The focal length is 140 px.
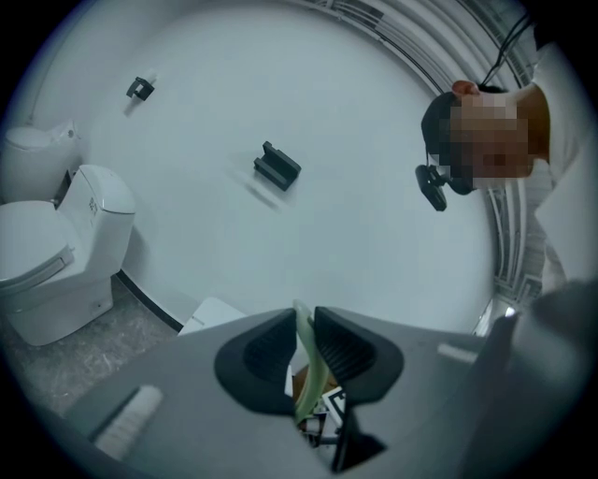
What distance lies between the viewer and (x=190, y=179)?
514 millimetres

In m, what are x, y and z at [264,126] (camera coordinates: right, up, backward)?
(-0.169, 0.517, -0.529)

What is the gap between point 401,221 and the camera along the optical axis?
0.694 metres

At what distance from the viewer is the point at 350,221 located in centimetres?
64.9

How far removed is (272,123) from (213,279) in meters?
0.787

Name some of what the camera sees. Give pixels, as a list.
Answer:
- thin green handle [316,372]

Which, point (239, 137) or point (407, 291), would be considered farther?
point (407, 291)

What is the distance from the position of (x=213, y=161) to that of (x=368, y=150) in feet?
2.471

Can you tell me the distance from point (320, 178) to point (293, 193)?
143 mm

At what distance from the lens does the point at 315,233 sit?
0.635 meters

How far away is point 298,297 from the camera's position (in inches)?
26.45

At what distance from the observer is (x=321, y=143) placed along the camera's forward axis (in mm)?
577

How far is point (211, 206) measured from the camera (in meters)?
0.551

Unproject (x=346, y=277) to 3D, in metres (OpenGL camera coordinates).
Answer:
(0.228, -0.194, -0.692)

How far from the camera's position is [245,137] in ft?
1.723

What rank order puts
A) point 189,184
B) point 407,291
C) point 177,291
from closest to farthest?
point 189,184 < point 177,291 < point 407,291

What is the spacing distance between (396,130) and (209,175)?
1.045m

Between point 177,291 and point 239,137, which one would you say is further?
point 177,291
